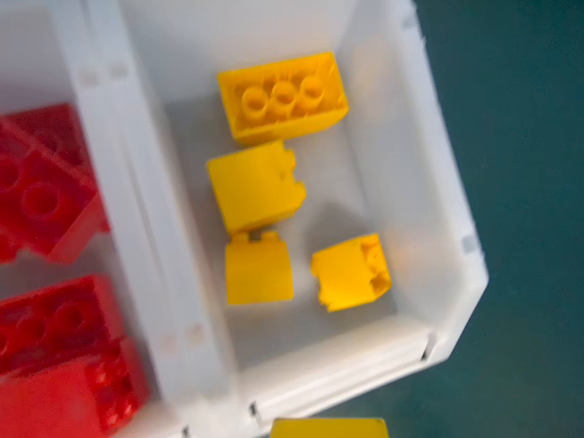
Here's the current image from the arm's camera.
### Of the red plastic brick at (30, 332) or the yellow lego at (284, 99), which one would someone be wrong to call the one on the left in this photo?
the yellow lego

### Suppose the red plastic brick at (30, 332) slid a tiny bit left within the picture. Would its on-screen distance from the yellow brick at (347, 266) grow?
yes

